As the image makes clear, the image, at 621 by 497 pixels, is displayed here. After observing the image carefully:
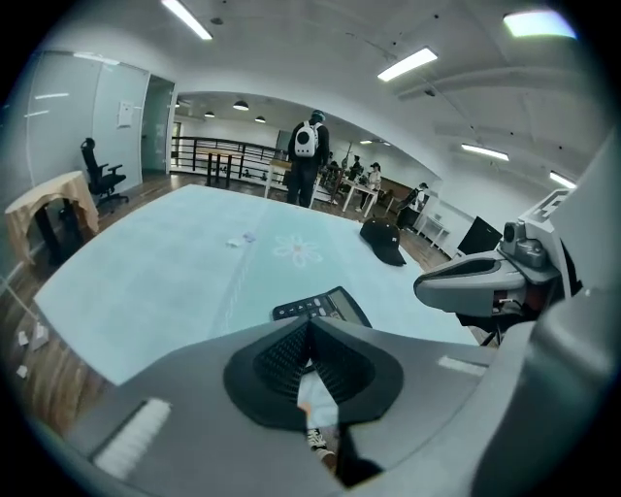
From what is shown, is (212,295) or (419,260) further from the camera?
(419,260)

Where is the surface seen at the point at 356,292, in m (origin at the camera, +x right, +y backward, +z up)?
(0.119, -0.340, -0.118)

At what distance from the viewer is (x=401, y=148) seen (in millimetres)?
3083

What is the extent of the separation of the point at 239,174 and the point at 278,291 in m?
3.808

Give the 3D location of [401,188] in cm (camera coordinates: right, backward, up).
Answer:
(377.1, -513.6, 228.4)

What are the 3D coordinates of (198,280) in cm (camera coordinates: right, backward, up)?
(-20.9, -23.6, -6.7)

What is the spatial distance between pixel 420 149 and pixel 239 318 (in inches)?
204.25

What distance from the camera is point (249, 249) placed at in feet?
1.169

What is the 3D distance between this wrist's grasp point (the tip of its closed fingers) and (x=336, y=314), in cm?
14.7

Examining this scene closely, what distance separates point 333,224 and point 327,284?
38.8cm

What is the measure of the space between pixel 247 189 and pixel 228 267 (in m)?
3.040

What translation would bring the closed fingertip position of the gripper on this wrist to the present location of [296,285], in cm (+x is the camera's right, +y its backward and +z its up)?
(-3.4, -19.8, -3.5)

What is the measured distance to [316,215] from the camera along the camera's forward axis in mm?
715

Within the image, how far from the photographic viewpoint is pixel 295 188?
2.342m

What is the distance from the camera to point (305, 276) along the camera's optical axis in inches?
13.35

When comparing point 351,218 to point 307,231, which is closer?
point 307,231

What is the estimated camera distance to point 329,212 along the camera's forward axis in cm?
315.8

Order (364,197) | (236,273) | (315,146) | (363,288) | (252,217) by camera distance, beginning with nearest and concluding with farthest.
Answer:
(236,273)
(363,288)
(252,217)
(315,146)
(364,197)

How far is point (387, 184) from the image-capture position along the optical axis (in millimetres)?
5801

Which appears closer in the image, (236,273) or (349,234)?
(236,273)

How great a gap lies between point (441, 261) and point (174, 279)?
453.0cm

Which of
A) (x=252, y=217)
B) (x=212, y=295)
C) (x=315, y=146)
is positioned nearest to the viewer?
(x=212, y=295)

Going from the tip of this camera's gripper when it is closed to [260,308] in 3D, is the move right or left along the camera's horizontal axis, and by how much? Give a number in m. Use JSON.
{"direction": "left", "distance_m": 0.092}

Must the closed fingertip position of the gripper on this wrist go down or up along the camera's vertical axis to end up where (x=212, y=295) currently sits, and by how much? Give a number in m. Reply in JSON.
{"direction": "down", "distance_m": 0.036}

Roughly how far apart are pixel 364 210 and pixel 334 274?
447.9 centimetres

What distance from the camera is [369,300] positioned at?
328mm

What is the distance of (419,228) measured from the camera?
4.455 metres
